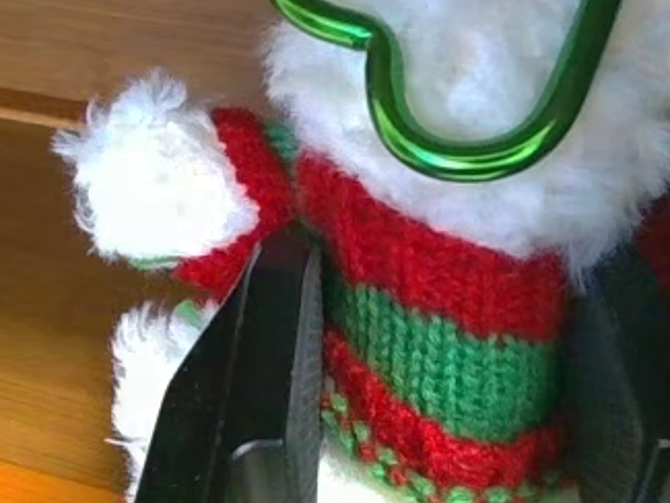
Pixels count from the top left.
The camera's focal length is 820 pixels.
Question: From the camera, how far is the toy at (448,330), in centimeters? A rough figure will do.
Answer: The camera is 8 centimeters from the toy at (448,330).

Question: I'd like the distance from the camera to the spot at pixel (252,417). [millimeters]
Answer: It's 72 millimeters away.

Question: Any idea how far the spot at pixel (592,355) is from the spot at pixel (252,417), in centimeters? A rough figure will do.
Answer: Straight line: 3 centimeters.

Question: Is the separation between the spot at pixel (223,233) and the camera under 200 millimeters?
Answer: Yes.

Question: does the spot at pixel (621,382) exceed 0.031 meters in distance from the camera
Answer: Yes.

